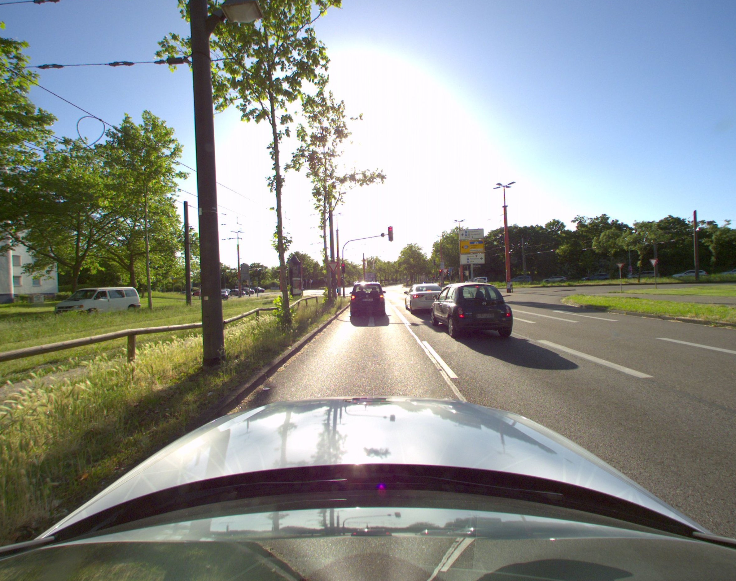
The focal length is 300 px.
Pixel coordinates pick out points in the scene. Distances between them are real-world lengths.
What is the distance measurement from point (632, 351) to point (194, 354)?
910 centimetres

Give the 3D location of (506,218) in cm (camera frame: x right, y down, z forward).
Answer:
(1617, -837, 3522)

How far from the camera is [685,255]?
56626mm

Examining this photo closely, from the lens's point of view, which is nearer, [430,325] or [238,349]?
[238,349]

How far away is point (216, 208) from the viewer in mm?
5153

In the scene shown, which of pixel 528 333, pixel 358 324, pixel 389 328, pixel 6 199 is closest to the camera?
pixel 528 333

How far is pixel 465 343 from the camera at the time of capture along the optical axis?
761cm

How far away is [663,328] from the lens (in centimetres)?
892

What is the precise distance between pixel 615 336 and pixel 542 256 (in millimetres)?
66380

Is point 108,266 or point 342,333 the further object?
point 108,266

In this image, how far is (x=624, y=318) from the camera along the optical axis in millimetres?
11275

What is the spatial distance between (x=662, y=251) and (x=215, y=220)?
78.1m

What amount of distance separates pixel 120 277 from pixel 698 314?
55080 mm

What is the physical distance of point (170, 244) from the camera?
29239mm

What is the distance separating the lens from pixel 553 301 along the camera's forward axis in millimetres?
20228

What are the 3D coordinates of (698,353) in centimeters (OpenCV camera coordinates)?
(654, 123, 610)

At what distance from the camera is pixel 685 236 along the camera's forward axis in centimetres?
5498

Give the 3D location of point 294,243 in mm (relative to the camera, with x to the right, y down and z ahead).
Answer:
(-2521, -1592, 10104)

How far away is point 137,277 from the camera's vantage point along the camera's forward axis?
38324 mm

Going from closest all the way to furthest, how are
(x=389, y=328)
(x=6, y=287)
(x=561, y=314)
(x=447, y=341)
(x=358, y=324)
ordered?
(x=447, y=341) < (x=389, y=328) < (x=358, y=324) < (x=561, y=314) < (x=6, y=287)

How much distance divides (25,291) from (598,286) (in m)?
76.5

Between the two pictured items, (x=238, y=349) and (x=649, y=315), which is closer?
(x=238, y=349)

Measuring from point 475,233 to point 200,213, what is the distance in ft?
87.9
